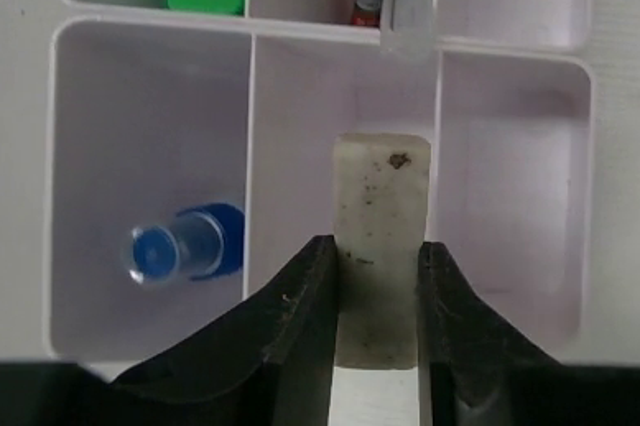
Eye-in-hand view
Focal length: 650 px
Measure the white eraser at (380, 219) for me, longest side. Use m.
~0.054 m.
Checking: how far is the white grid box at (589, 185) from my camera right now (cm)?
~26.7 cm.
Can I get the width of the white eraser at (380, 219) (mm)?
~17 mm.
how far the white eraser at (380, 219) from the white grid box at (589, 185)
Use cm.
~15.7 cm.
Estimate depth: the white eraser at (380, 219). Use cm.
~13.4 cm.
